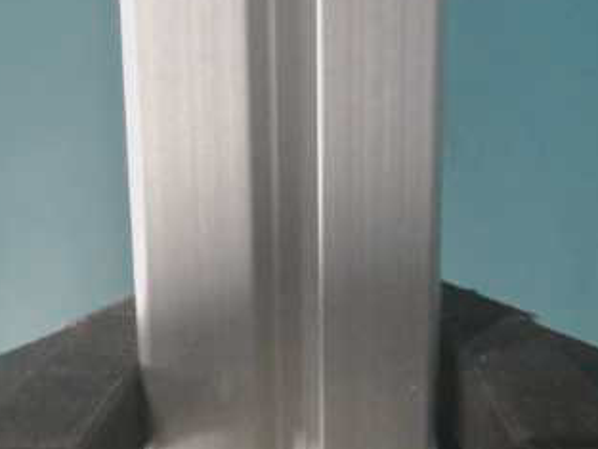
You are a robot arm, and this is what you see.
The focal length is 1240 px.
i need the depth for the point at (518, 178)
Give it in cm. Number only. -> 48.8
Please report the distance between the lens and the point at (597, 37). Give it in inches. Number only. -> 18.6
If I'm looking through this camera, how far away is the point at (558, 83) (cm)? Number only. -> 47.8
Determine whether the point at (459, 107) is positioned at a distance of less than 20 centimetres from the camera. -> no
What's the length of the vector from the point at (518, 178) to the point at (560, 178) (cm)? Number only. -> 1.6
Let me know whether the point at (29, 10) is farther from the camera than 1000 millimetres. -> no
